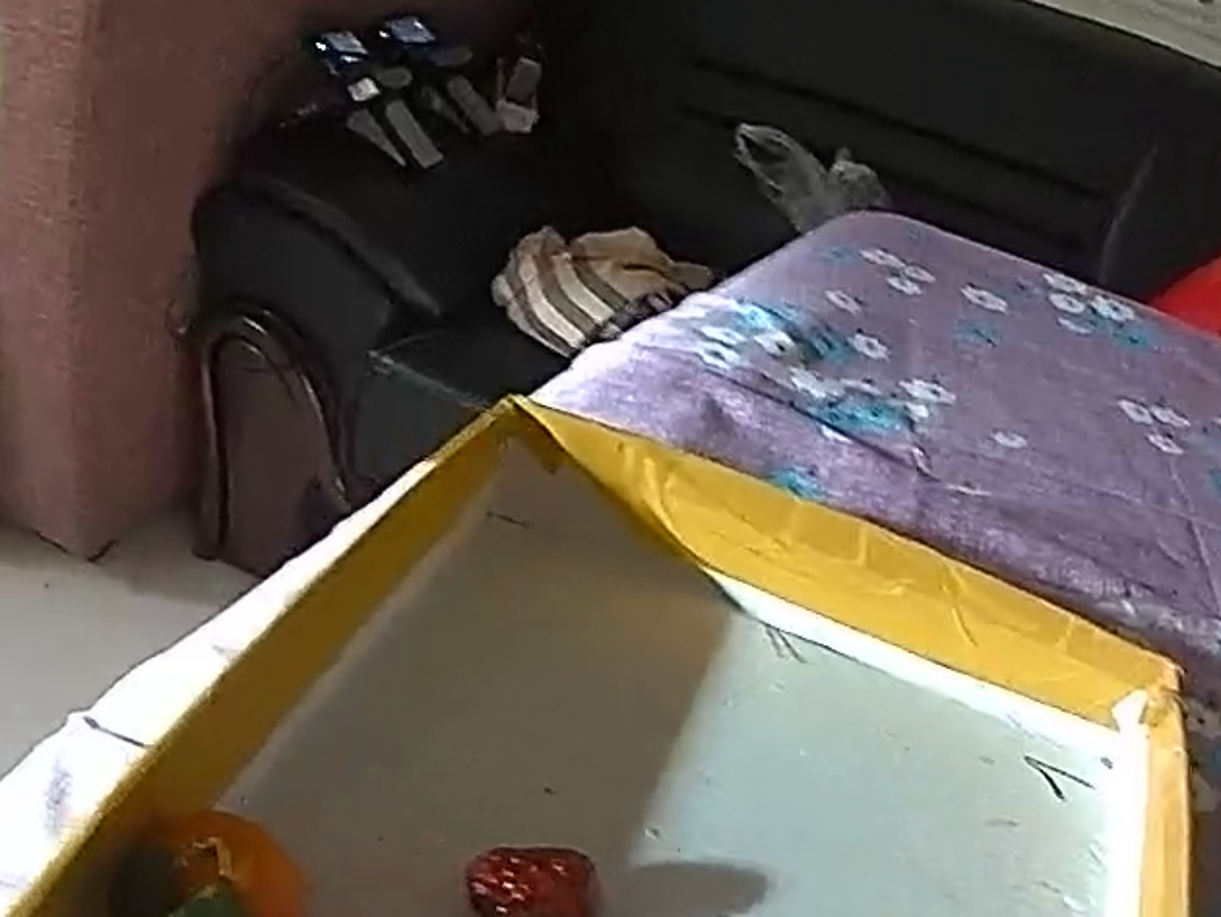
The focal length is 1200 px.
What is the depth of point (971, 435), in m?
0.539
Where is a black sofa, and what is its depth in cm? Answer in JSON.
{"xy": [946, 101], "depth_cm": 145.5}
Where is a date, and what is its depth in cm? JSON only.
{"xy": [535, 885], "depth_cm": 26.2}
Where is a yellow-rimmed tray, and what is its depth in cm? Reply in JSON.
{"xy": [1163, 875], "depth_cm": 29.5}
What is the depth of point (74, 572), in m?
1.392
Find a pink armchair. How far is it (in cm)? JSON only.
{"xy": [214, 101], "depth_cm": 115.4}
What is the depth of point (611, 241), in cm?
129.8
